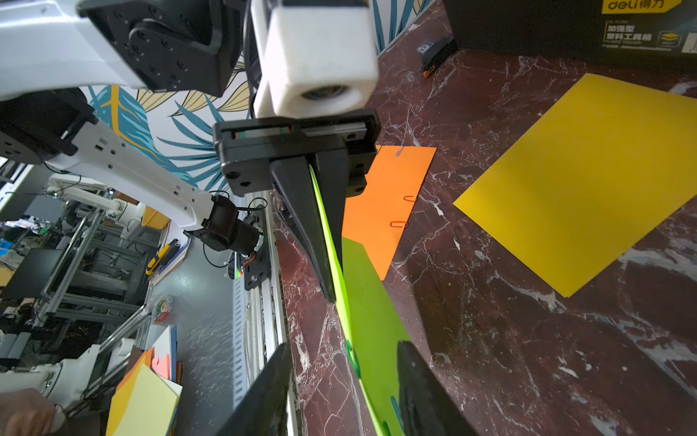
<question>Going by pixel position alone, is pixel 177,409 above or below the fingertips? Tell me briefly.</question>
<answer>Pixel 177,409 appears below the fingertips in the picture.</answer>
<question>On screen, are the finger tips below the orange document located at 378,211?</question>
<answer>Yes.</answer>
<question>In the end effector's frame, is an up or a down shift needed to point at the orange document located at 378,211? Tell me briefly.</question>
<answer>It's down.</answer>
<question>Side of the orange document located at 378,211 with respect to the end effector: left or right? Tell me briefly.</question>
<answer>The orange document located at 378,211? right.</answer>
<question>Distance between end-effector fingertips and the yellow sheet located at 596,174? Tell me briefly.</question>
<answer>It's 322 mm.</answer>
